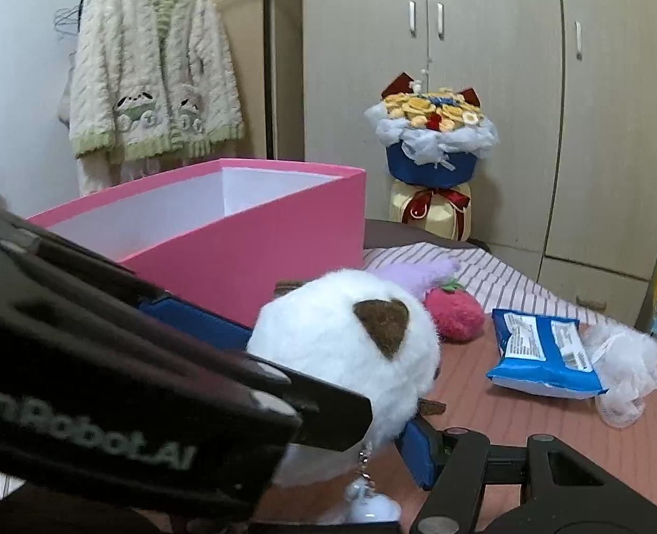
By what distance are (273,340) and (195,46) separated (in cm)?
126.3

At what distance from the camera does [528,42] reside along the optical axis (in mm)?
779

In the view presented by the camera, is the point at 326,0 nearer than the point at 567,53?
No

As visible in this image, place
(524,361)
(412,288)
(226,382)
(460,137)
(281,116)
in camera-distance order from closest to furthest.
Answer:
1. (226,382)
2. (524,361)
3. (412,288)
4. (460,137)
5. (281,116)

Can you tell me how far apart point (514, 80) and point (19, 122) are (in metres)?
1.678

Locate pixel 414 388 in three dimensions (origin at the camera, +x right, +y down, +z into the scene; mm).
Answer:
(28, 38, 118)

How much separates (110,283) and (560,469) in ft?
0.479

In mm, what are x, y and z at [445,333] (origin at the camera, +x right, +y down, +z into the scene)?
(93, 51, 300)

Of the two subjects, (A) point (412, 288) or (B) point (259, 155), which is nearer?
(A) point (412, 288)

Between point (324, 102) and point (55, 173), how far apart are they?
3.735 feet

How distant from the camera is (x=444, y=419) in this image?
22.4 centimetres

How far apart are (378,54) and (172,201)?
2.594ft

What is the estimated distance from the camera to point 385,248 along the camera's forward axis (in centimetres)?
48.4

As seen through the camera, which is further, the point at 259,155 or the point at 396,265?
the point at 259,155

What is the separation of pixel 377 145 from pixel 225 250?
89.9 centimetres

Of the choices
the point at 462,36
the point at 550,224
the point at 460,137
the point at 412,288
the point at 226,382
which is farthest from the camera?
the point at 550,224

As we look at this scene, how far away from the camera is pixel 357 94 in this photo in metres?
1.016

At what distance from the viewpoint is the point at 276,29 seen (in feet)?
3.757

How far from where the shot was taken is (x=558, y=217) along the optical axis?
2.986 feet

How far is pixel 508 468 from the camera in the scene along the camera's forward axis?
79mm

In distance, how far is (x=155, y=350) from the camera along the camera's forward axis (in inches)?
2.32

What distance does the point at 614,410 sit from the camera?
0.665 ft

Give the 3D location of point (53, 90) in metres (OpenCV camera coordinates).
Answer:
(-1.094, -0.777, 1.187)
